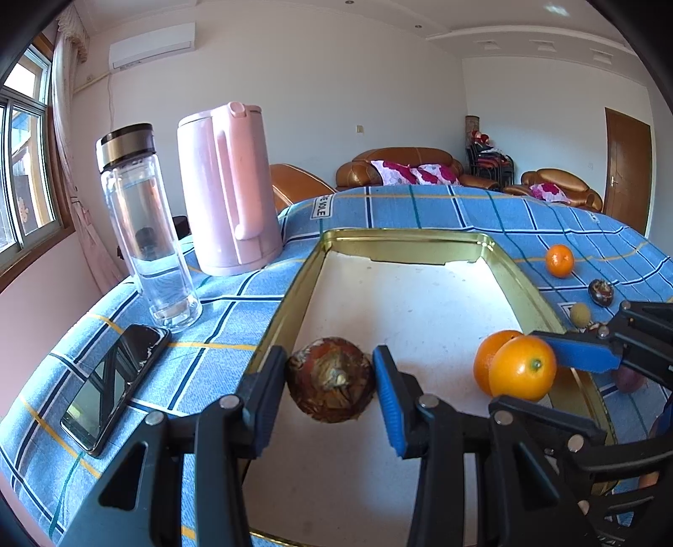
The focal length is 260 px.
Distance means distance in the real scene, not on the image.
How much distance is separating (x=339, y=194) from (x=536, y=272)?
1.125ft

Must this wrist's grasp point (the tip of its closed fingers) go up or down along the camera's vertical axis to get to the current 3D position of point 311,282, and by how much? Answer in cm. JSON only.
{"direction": "up", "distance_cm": 3.9}

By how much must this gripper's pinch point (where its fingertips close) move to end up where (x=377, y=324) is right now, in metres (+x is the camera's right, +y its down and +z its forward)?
(0.041, -0.004, 0.081)

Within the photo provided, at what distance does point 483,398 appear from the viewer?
5.32 inches

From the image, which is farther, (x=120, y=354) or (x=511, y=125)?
(x=511, y=125)

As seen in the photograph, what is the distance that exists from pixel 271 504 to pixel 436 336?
0.168 meters

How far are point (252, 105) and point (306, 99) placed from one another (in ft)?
8.103

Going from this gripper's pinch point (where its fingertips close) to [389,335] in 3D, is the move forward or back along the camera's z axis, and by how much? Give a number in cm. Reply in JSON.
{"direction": "forward", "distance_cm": 7.0}

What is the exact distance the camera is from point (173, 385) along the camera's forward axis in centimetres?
17.2

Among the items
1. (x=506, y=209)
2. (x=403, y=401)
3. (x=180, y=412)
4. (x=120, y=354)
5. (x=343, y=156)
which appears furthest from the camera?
(x=343, y=156)

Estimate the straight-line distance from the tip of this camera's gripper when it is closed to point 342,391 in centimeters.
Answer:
3.5

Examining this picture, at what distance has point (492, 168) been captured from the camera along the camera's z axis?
2.955 m

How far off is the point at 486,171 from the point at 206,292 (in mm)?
4165

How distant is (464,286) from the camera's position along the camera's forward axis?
24.6cm

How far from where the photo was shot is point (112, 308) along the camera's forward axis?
238 mm

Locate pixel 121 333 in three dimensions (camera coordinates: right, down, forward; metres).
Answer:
(-0.238, 0.053, 0.220)

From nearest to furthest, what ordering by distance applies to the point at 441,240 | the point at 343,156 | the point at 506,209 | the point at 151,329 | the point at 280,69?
the point at 151,329
the point at 441,240
the point at 506,209
the point at 280,69
the point at 343,156

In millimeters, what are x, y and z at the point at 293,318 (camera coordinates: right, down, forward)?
(-27, 24, 196)

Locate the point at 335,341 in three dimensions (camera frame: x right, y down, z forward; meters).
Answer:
(0.003, 0.024, 0.115)

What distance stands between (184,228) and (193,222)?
160.1cm

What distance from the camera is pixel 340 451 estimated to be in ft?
0.401

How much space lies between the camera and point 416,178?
7.655 ft

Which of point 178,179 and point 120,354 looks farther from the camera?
point 178,179

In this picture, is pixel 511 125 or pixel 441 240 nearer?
pixel 441 240

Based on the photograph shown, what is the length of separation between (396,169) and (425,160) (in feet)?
2.783

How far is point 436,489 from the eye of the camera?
42 mm

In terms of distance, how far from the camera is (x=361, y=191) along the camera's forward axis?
1.396 ft
